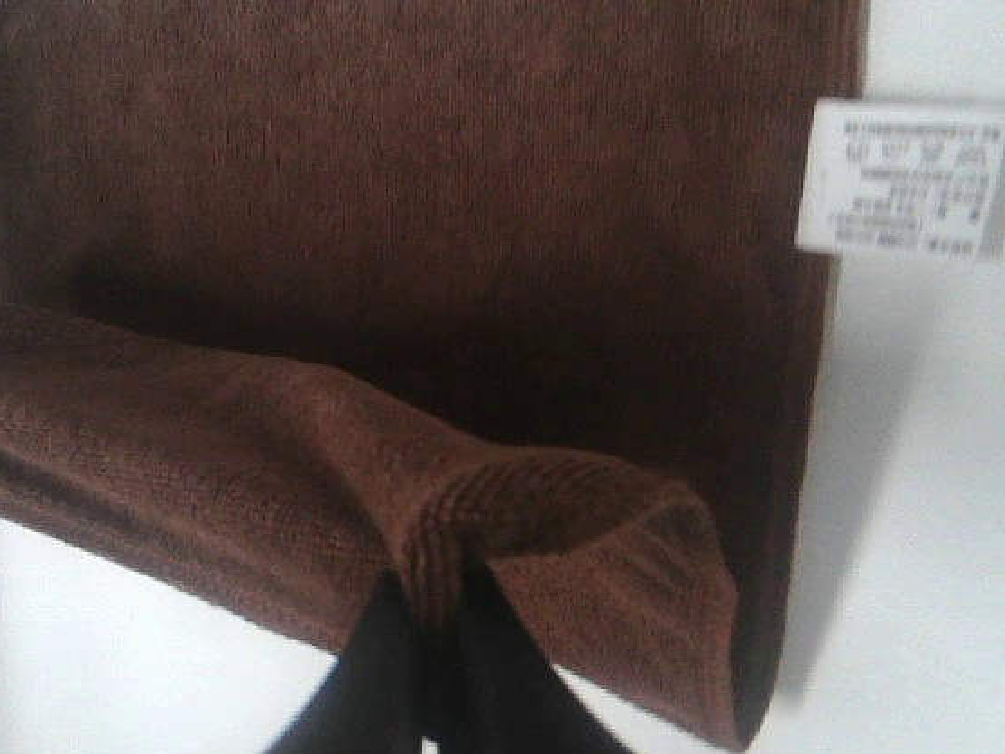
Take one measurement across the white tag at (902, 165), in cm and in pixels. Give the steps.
Physical span ≈ 2.5 cm
Endpoints: (898, 253), (906, 101)
Span in pixels = sqrt((906 - 898)^2 + (253 - 101)^2) = 152 px
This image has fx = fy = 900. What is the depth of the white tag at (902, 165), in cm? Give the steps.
Distance = focal length * physical span / span in pixels = 900 * 2.5 / 152 = 14.8 cm
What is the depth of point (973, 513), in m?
0.154
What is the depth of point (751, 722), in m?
0.183
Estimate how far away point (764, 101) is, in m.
0.164
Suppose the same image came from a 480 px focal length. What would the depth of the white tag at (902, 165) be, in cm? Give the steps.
Distance = focal length * physical span / span in pixels = 480 * 2.5 / 152 = 7.9 cm
